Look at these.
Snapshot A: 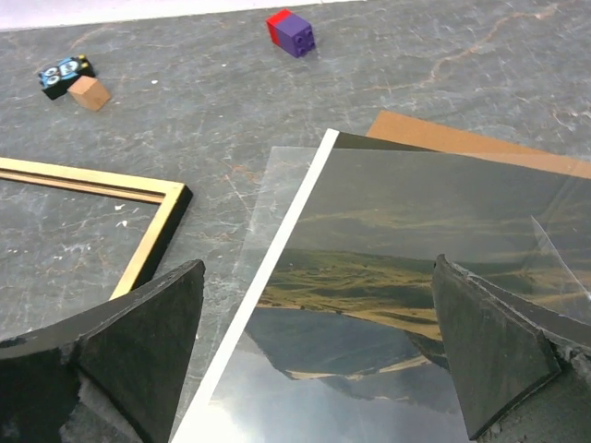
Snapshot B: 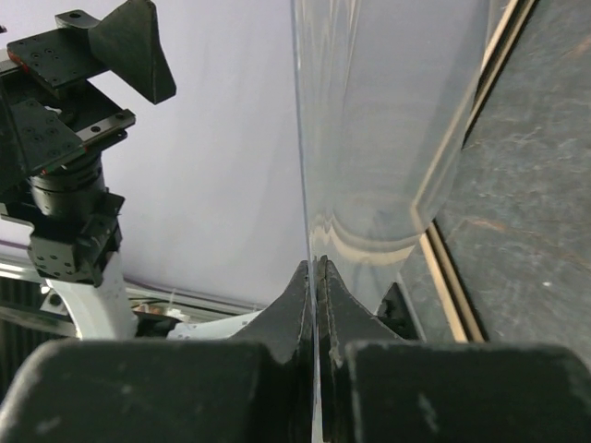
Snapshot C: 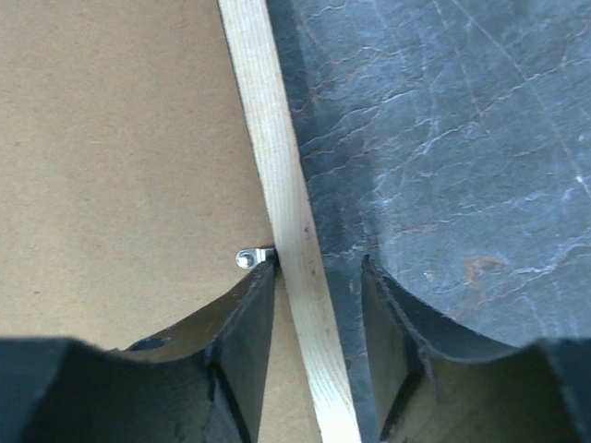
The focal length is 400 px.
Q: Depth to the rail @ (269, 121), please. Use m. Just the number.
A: 0.147
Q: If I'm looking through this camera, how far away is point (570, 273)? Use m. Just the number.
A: 0.162
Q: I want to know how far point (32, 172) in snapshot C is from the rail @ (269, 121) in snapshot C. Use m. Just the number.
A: 0.089
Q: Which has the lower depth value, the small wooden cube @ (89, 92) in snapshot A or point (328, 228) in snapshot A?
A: point (328, 228) in snapshot A
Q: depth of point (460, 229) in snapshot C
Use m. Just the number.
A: 0.161
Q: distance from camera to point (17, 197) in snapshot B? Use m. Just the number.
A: 0.357
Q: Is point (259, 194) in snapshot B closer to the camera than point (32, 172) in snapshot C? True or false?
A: false
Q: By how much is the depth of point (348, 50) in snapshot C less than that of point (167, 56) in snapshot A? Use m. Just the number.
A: 0.422
